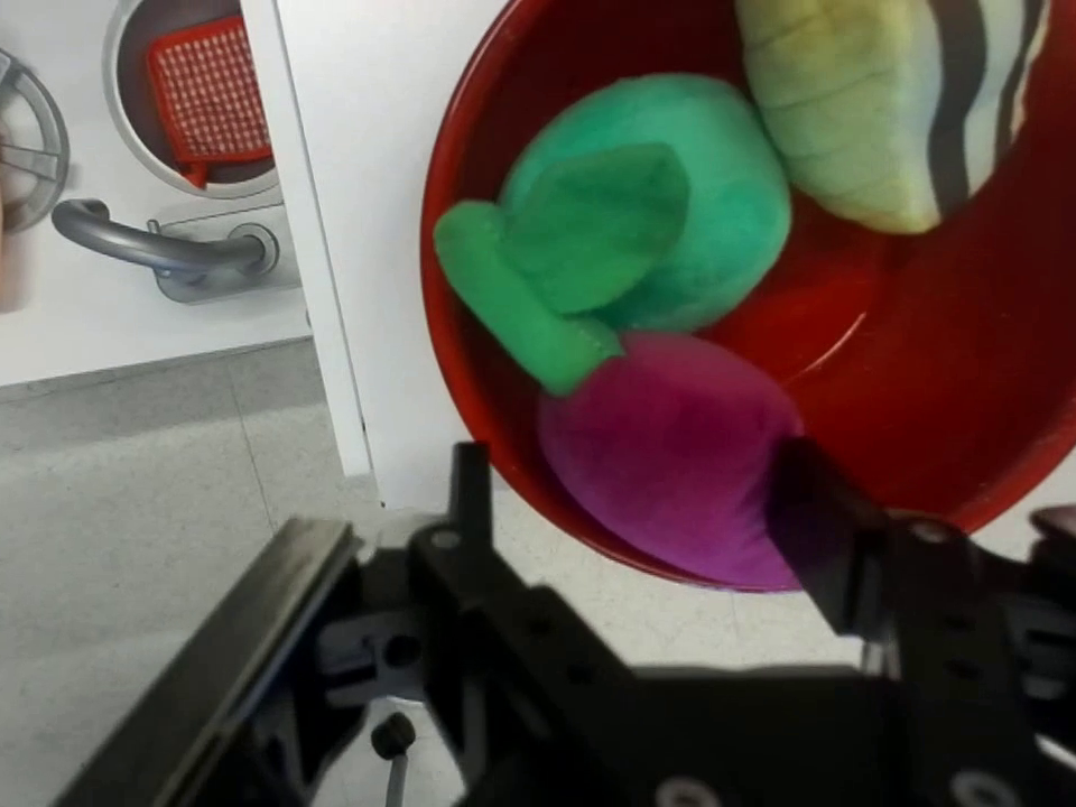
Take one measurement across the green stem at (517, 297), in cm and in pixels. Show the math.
Real size ≈ 4.4 cm
Edges: (442, 218), (589, 373)
Apparent size = sqrt((589 - 442)^2 + (373 - 218)^2) = 214 px
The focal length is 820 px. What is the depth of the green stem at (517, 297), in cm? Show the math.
Depth = focal length * real size / apparent size = 820 * 4.4 / 214 = 16.9 cm
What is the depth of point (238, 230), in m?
0.588
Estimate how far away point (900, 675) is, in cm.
8.7
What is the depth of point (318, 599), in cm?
10.7
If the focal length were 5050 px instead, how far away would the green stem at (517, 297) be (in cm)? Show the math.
Depth = focal length * real size / apparent size = 5050 * 4.4 / 214 = 103.8 cm
